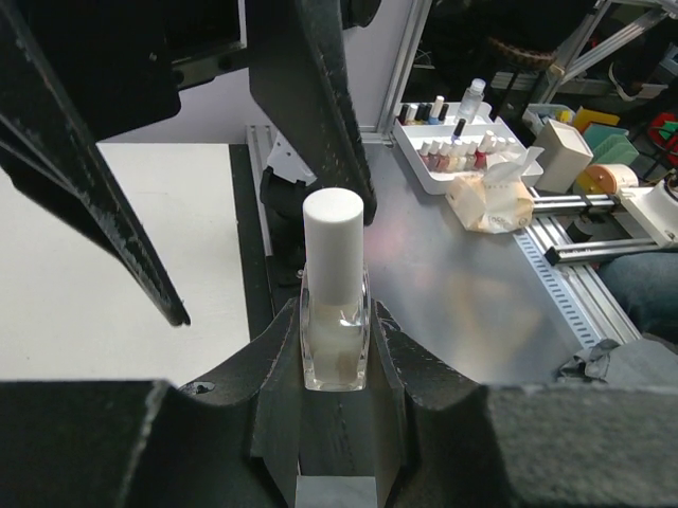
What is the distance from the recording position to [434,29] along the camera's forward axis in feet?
6.58

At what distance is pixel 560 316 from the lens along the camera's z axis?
0.68 meters

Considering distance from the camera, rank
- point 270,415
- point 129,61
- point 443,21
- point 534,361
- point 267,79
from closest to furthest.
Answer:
1. point 270,415
2. point 129,61
3. point 267,79
4. point 534,361
5. point 443,21

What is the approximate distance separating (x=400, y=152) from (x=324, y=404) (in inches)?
22.46

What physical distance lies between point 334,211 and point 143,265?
0.05 meters

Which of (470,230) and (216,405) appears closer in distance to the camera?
(216,405)

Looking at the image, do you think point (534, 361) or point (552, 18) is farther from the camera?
point (552, 18)

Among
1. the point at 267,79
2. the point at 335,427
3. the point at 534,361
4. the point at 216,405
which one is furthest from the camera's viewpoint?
the point at 534,361

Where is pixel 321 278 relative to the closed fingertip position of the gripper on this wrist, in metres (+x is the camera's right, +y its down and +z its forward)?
(-0.004, -0.012, -0.034)

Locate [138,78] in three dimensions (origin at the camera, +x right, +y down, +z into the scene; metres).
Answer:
(-0.068, -0.061, 0.138)

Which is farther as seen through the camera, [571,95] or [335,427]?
[571,95]

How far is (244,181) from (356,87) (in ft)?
1.00

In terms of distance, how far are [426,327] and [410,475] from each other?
1.868ft

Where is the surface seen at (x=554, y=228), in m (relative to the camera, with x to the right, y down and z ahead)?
(0.425, -0.065, 0.823)

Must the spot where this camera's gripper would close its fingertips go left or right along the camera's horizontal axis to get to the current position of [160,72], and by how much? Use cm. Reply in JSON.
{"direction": "left", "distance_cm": 6.0}

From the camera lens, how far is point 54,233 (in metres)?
0.60

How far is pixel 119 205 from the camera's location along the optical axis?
0.341 ft

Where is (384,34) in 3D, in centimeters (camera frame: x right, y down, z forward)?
(7.9, -41.7, 76.0)

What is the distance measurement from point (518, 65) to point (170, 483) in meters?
2.18

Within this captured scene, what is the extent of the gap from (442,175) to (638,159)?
8.921 feet

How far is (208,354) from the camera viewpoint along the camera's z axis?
0.53 meters

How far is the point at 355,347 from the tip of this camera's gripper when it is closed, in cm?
2.6

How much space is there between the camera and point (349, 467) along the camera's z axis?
1.548ft

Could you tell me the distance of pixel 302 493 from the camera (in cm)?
40.5

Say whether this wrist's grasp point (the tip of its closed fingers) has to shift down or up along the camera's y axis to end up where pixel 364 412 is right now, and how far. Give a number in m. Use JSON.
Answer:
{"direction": "down", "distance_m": 0.172}

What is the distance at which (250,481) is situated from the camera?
62 millimetres

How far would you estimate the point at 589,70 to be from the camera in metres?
2.76
